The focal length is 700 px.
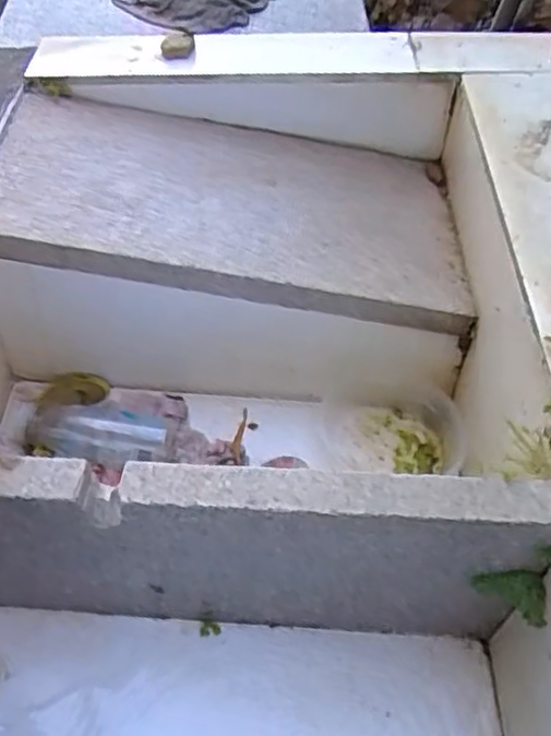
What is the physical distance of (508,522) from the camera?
1.528 ft

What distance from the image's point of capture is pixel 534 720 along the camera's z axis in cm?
59.6

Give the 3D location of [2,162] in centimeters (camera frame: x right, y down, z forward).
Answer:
(-28.9, -21.8, 69.5)

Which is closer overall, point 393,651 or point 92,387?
point 393,651

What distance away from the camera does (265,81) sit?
2.551 feet

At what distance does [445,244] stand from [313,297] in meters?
0.178

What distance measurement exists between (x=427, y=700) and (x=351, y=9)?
1059 millimetres

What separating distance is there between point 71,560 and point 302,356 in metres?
0.329

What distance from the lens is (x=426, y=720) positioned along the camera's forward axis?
0.612 meters

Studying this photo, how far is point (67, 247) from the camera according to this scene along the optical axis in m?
0.647

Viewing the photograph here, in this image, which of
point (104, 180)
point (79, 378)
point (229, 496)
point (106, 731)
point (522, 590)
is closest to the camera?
point (229, 496)

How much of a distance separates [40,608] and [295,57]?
26.34 inches

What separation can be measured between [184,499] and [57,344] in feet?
1.182

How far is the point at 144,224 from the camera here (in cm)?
68.9

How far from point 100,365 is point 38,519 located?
1.035 ft

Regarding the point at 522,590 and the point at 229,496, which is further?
the point at 522,590

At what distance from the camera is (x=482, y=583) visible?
0.532 metres

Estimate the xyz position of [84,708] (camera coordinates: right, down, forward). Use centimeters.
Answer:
(-16.6, 29.0, 59.9)

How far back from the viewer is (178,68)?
2.649ft

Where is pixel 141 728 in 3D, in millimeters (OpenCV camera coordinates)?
(-116, 303, 597)

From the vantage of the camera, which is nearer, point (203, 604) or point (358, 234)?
point (203, 604)

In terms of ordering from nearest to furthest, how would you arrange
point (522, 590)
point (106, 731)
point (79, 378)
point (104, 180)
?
point (522, 590)
point (106, 731)
point (104, 180)
point (79, 378)

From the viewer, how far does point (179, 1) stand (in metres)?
1.093
